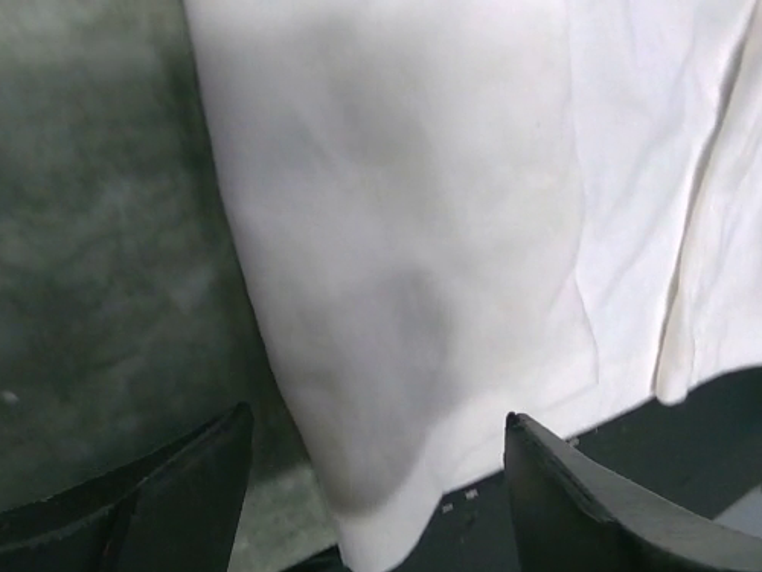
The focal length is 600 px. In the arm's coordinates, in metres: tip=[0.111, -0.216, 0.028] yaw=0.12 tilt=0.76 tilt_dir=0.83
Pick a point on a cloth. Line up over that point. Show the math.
Cloth: at (541, 199)
Where the gripper would land: (351, 404)
Error right in the picture ≈ 0.071 m
Error up in the picture ≈ 0.046 m
Picture right, in the arm's axes = (cos(yaw), sin(yaw)) = (cos(0.12), sin(0.12)) = (0.993, 0.120)
Picture up, in the arm's axes = (-sin(yaw), cos(yaw)) = (-0.120, 0.993)
Move = error right × picture right + error up × picture up = 0.071 × (0.993, 0.120) + 0.046 × (-0.120, 0.993) = (0.065, 0.054) m
Target = tip + move = (0.111, -0.216) + (0.065, 0.054) = (0.176, -0.162) m
Length of the move = √(0.065² + 0.054²) = 0.085 m
Lined up to begin with (within 0.02 m)? 0.085 ≥ 0.02, so no
